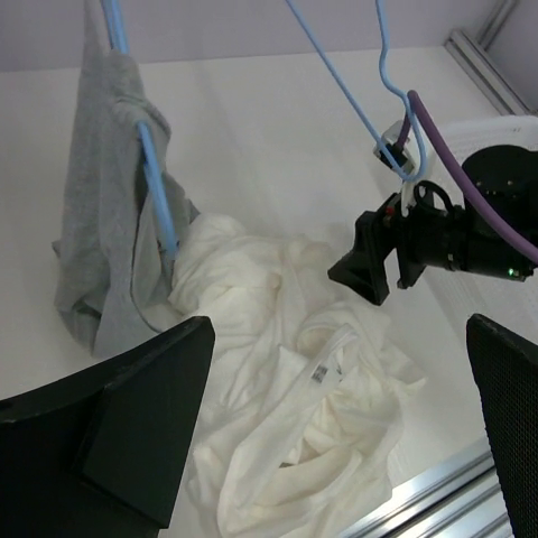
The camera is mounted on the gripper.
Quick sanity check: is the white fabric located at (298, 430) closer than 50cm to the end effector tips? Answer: yes
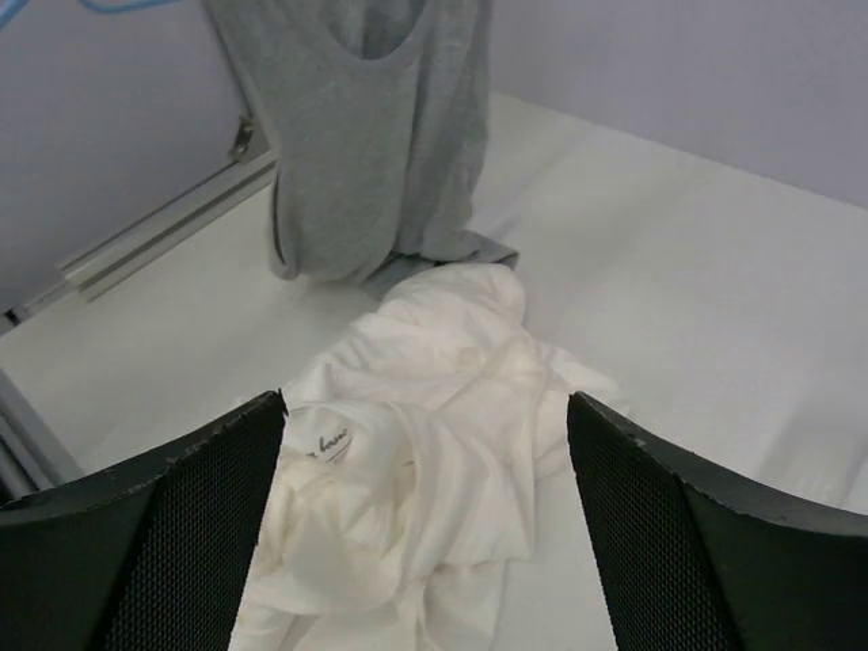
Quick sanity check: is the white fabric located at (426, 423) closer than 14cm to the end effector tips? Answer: no
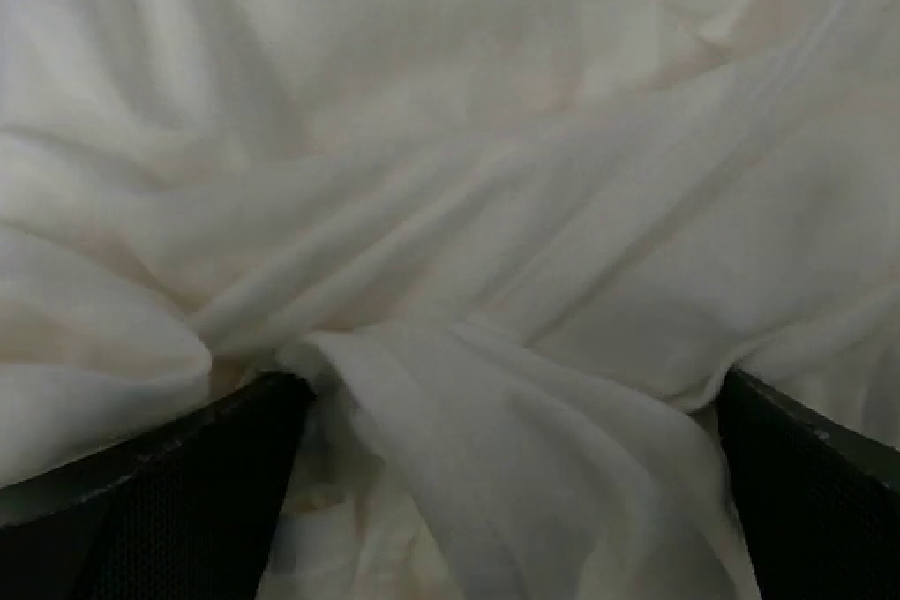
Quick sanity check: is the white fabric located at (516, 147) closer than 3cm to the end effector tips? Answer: no
